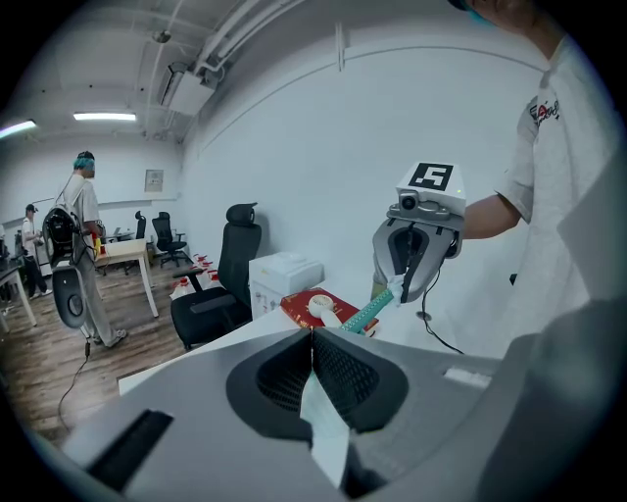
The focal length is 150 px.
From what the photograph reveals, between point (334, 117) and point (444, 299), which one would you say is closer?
point (444, 299)

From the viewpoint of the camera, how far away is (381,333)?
0.434 metres

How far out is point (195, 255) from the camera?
1.815m

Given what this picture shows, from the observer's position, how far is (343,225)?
0.777m

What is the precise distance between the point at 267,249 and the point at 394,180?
0.963m

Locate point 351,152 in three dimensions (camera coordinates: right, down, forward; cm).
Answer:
(20.0, -53.1, 68.2)

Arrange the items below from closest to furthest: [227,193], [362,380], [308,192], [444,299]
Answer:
[362,380]
[444,299]
[308,192]
[227,193]

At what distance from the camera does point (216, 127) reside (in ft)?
4.997

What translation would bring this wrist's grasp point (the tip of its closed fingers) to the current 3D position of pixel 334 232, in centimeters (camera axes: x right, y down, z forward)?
(11.0, -16.6, 70.2)

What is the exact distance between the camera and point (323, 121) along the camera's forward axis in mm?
723

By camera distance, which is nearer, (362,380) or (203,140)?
(362,380)

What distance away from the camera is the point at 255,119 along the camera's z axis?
1048mm

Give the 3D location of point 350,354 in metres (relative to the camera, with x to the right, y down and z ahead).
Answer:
(0.020, 0.055, 0.071)

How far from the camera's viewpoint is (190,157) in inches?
89.49

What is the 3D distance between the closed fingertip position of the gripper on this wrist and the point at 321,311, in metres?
0.323

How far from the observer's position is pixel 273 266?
71.3 cm

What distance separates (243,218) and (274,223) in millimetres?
227

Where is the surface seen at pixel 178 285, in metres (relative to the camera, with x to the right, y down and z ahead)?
(-1.248, 0.303, 1.087)

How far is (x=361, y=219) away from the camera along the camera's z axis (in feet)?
2.348

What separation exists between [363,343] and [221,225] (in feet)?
6.294

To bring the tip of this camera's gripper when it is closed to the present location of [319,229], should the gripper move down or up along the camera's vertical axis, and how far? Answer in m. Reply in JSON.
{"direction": "up", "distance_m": 0.190}

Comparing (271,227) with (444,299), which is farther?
(271,227)

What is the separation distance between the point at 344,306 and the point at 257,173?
1199 millimetres

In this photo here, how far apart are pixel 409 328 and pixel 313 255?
63.6 cm

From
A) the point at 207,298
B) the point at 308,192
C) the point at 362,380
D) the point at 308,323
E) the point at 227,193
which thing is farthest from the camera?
the point at 227,193

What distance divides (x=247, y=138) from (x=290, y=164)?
715mm

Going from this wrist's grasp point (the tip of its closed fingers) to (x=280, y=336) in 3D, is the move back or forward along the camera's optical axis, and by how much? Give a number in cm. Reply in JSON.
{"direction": "back", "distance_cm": 2.3}
